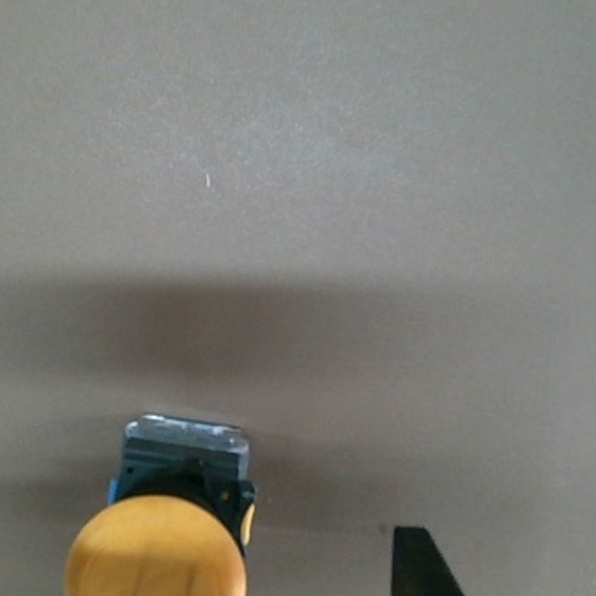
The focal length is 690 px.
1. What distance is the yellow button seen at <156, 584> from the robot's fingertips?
roughly 2.2 cm
